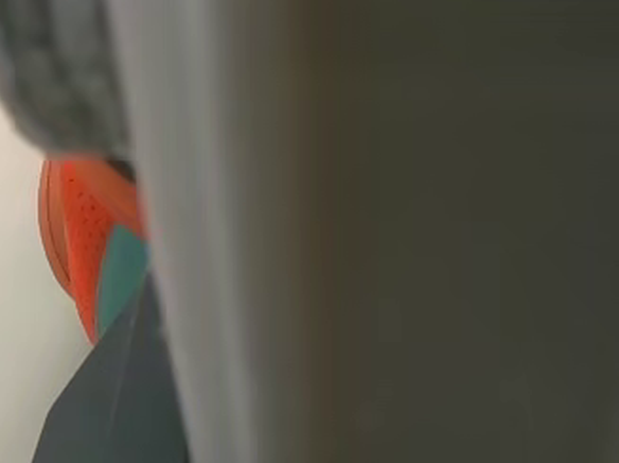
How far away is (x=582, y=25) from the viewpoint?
0.045 meters

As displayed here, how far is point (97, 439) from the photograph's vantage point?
2.49 inches

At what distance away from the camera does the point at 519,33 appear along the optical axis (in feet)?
0.148

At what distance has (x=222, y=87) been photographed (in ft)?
0.158

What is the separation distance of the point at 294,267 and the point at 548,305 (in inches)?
0.71

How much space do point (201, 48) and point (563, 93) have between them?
23mm

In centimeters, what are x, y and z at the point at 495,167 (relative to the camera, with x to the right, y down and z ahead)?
(1.2, -0.4, 5.0)

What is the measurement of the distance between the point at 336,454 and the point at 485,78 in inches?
1.19

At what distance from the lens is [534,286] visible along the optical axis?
0.175 ft

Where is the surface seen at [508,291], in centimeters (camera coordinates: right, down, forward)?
(1.4, 0.4, 5.4)

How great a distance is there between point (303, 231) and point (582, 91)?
0.020m

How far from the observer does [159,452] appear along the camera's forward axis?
0.202 feet

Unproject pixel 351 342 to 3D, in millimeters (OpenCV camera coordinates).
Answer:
(3, 8, 55)

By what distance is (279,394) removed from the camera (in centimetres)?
5.6

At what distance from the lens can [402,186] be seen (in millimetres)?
51

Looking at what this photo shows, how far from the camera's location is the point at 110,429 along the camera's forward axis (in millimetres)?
63
